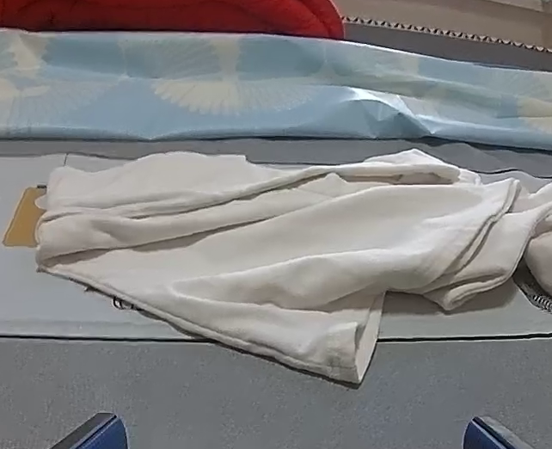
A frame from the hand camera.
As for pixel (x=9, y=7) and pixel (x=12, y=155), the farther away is pixel (x=9, y=7).
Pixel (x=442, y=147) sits 85.0 centimetres from the camera.
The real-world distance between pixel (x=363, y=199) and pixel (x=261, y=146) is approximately 22.8 centimetres.
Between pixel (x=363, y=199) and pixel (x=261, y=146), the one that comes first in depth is pixel (x=363, y=199).
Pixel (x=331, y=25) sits 99.3 centimetres from the camera.
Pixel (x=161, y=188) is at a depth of 63.8 centimetres.
